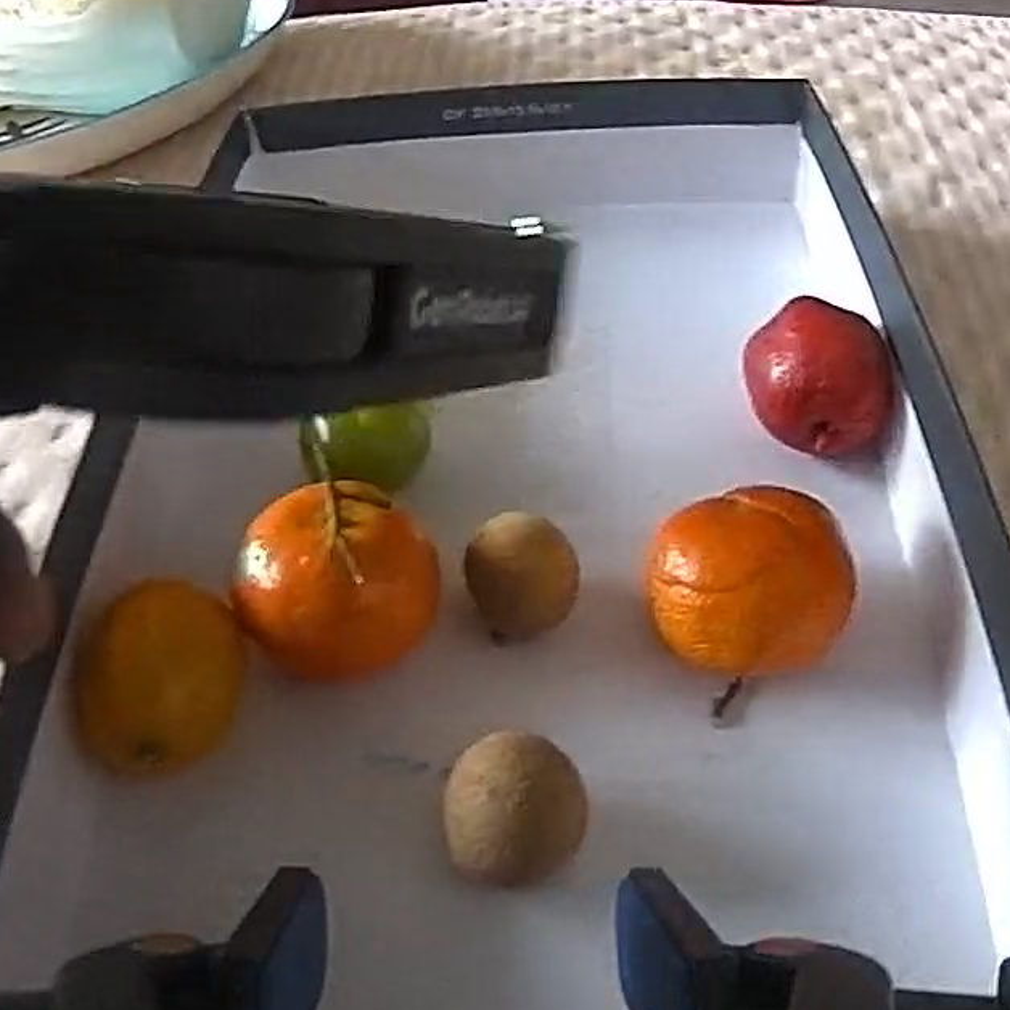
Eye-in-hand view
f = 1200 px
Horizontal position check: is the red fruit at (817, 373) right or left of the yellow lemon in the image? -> right
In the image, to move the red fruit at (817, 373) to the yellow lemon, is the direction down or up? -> down
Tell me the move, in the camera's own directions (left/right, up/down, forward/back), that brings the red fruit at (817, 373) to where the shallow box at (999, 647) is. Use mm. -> right by 16, down by 57, back by 56
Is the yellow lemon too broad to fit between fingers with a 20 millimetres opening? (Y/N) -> Y
